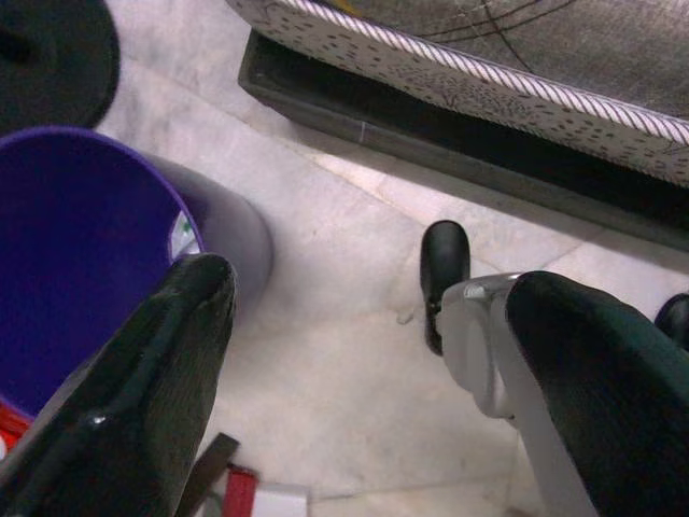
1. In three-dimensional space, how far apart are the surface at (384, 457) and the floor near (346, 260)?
31.6 centimetres
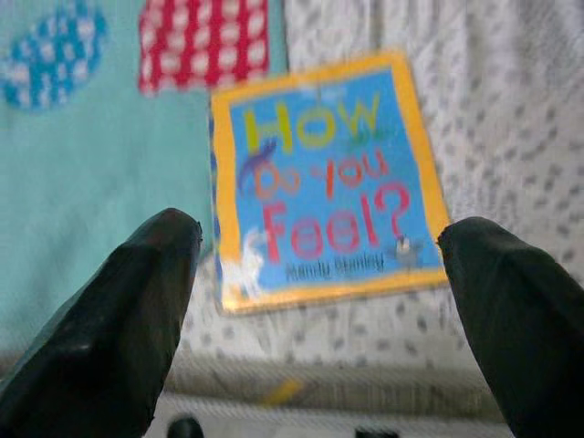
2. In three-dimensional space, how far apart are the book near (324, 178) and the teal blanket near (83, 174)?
23.1 centimetres
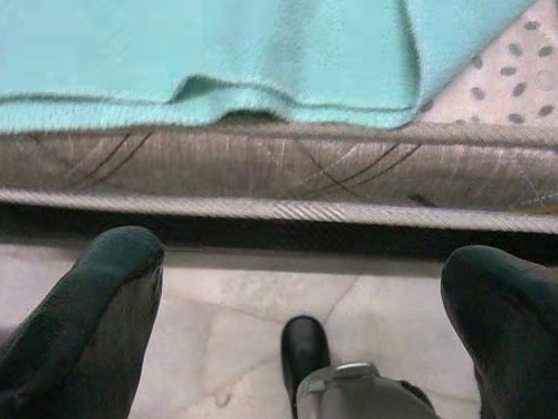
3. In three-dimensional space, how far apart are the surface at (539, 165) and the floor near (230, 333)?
50.3 centimetres
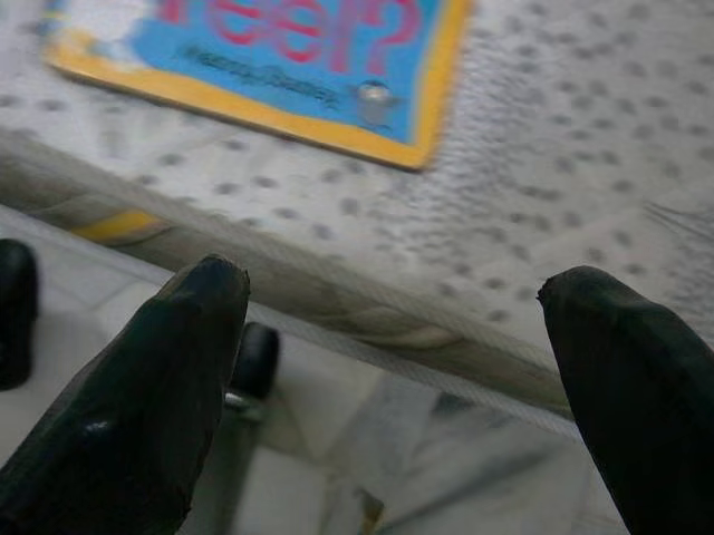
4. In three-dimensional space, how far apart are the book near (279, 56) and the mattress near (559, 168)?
14.8 centimetres
